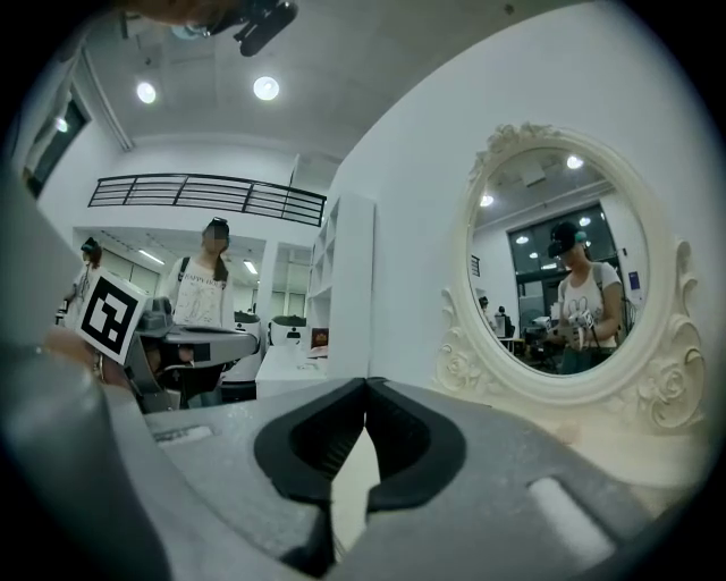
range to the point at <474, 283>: 45.4 centimetres.
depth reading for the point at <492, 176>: 39.1 centimetres.
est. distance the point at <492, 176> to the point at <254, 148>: 495.2 centimetres.
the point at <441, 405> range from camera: 6.7 centimetres.
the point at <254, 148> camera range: 293.5 centimetres.
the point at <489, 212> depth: 43.3 centimetres.
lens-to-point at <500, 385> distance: 31.4 centimetres.
